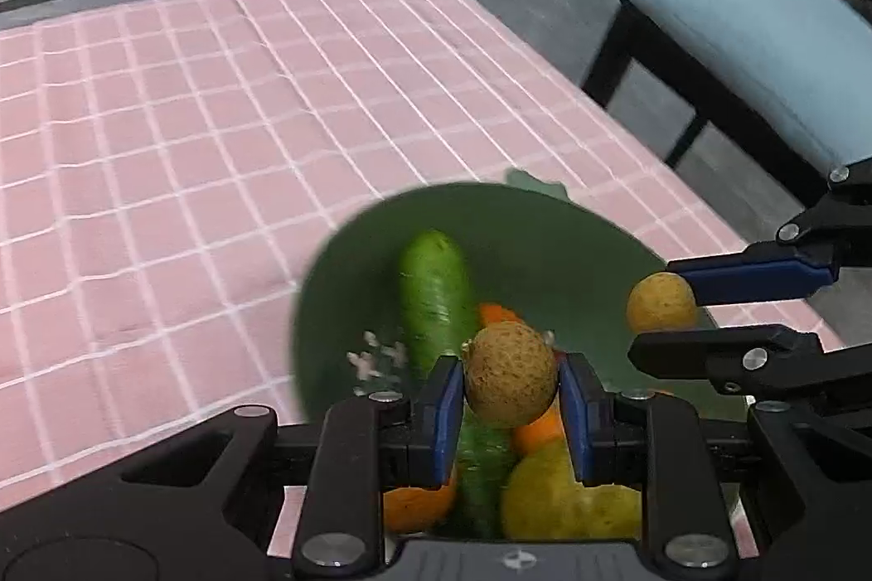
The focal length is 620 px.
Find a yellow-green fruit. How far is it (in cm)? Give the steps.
Pixel: (507, 359)
Endpoints: (510, 321), (510, 428)
Span in pixels = 428 - 321 = 107 px
Actual span: about 2.7 cm
Depth = focal length * actual span / span in pixels = 620 * 2.7 / 107 = 15.6 cm
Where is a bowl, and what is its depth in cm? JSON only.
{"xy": [540, 254], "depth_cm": 30.6}
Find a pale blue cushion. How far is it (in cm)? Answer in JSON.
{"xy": [770, 30], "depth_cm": 56.5}
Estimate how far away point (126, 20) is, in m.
0.41
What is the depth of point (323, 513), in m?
0.07
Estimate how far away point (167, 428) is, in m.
0.23
